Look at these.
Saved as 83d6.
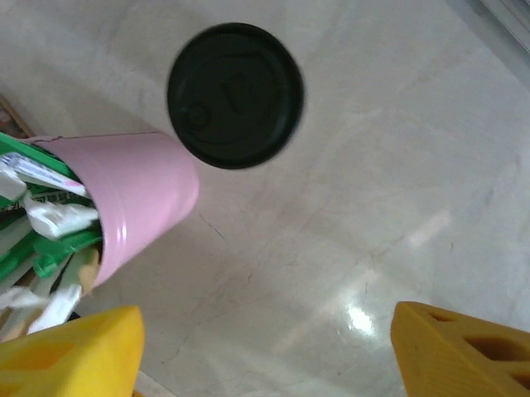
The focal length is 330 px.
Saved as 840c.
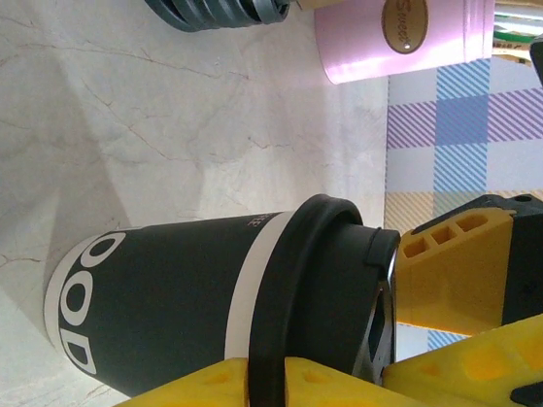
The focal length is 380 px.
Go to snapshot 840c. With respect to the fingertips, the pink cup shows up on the right side of the frame.
